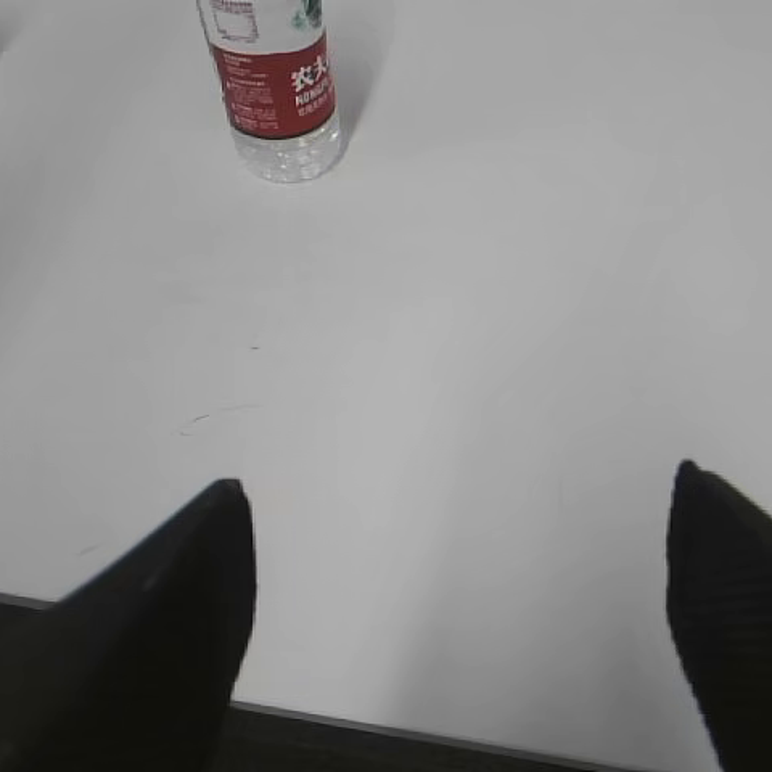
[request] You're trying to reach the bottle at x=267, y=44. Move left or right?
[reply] Left.
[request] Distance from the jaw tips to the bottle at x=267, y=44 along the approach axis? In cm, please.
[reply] Approx. 33.4 cm.
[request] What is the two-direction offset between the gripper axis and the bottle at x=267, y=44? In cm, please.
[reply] 9.2 cm to the left, 5.1 cm up.
